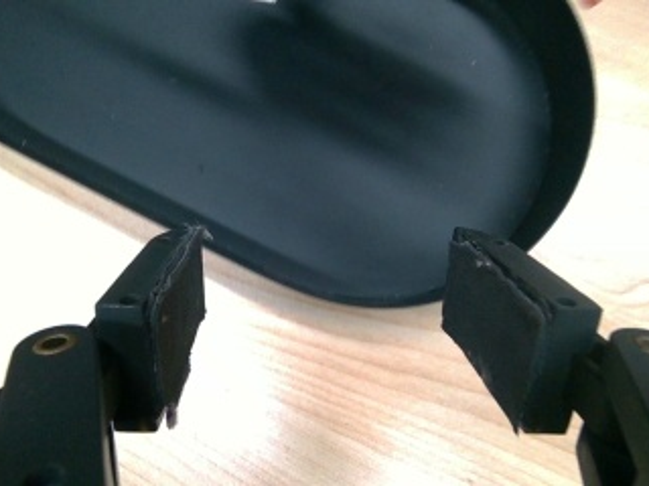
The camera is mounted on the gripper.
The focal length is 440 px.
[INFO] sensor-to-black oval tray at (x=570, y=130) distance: 18 cm
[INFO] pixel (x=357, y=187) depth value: 19 cm
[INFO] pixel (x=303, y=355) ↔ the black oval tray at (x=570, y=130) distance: 14 cm
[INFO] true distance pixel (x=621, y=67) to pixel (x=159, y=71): 20 cm
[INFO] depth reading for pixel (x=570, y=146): 18 cm
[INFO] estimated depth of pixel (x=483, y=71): 19 cm
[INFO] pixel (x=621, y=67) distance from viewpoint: 19 cm
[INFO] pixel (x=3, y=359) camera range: 19 cm
